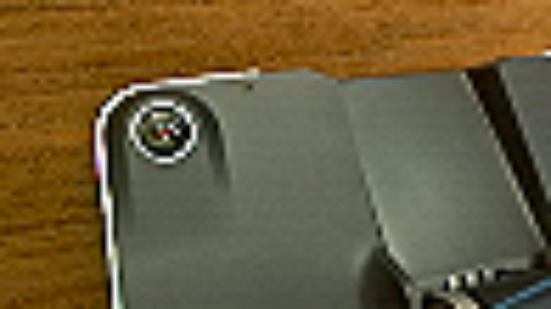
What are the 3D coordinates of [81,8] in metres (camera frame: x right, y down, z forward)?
(-0.274, -0.207, 0.796)

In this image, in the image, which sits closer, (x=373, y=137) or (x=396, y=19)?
(x=373, y=137)

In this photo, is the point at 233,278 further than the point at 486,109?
No

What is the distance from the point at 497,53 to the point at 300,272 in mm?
668

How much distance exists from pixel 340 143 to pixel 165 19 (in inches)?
17.40

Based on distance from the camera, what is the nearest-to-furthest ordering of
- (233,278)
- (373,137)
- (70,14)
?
(233,278) → (373,137) → (70,14)

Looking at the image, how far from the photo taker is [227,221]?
44.0cm

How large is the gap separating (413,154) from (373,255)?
0.461ft

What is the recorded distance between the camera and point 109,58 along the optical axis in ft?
2.564

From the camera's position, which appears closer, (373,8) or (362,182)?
(362,182)

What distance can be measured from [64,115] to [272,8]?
350 millimetres

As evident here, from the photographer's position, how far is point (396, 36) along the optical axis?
2.857 feet

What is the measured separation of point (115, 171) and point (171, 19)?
426 mm

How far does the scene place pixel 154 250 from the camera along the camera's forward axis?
0.426m

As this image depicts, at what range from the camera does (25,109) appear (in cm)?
74.5

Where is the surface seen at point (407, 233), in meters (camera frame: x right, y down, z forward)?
(0.129, 0.077, 0.484)

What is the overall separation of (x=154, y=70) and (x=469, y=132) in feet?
1.523

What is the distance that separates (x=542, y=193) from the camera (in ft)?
1.640

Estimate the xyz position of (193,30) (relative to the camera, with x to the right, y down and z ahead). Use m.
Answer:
(-0.120, -0.185, 0.813)

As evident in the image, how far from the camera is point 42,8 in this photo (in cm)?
78.9

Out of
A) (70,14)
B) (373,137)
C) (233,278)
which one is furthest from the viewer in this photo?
(70,14)

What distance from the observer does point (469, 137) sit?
54.7 centimetres

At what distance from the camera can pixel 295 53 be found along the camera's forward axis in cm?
83.8
